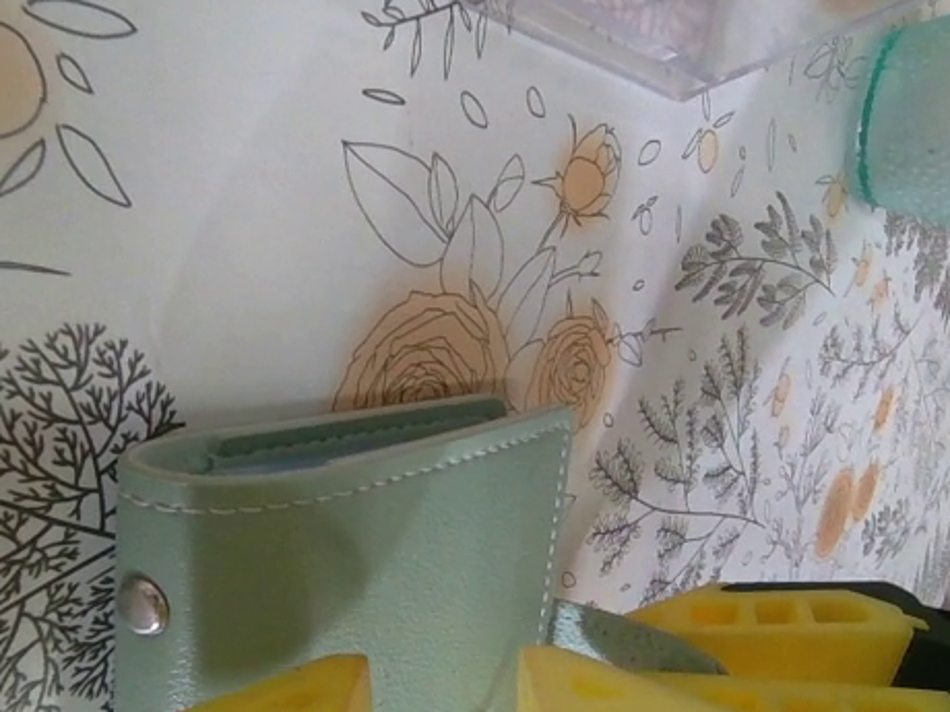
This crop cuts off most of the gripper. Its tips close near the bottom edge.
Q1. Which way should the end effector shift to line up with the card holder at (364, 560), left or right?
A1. left

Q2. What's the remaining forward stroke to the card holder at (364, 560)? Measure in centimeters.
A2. 1.2

